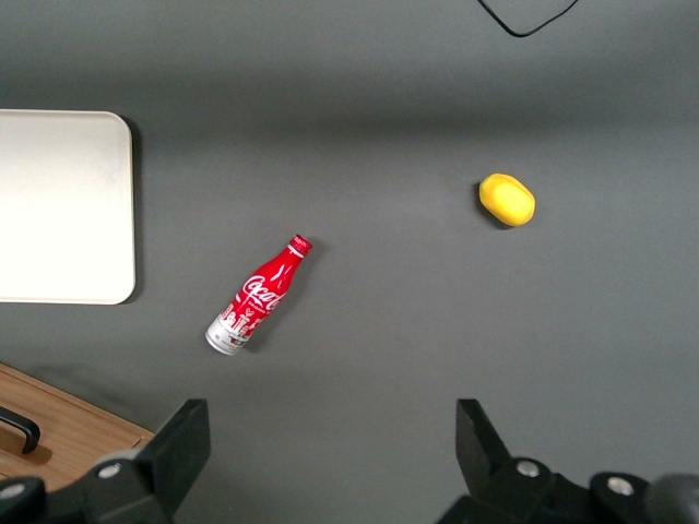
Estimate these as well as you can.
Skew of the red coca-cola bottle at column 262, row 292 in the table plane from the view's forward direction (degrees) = 45
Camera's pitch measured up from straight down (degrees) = 5
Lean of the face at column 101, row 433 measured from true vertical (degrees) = 1
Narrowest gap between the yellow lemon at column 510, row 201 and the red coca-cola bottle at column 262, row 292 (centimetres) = 24
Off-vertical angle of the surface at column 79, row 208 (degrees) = 90
